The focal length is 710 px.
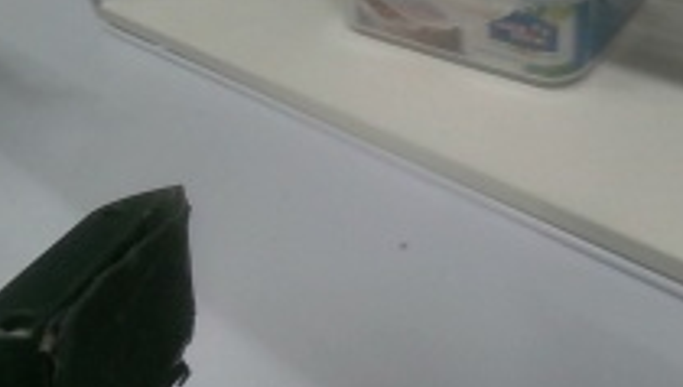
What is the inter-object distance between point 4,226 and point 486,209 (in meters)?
0.181

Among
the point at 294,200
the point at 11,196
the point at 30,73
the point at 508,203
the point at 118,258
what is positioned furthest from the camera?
the point at 30,73

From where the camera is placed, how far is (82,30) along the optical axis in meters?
0.383

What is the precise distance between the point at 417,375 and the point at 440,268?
0.040 m

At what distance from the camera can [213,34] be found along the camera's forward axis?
0.331 meters

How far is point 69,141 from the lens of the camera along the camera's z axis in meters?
0.310

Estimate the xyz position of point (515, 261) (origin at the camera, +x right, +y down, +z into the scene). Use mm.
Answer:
(56, 22, 221)

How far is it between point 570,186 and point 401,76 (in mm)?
89

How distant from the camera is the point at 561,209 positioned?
217 mm

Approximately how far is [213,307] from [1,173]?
0.425 ft

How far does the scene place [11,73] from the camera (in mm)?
361

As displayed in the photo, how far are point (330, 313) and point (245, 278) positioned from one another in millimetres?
34

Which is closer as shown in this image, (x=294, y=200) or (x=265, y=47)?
(x=294, y=200)

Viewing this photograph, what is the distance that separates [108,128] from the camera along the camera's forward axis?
314 millimetres

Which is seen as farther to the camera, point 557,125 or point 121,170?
point 121,170

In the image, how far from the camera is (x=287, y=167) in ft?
0.901

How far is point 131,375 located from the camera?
0.079m

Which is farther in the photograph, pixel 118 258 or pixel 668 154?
pixel 668 154

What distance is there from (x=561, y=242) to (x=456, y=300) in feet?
0.130

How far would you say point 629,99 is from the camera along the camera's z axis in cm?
24.7

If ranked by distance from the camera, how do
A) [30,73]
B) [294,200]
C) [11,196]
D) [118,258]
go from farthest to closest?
[30,73] > [11,196] > [294,200] > [118,258]

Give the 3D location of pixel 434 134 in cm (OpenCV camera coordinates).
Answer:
(3.4, -2.1, 25.2)

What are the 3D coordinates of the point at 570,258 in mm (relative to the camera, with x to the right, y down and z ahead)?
(73, 21, 218)
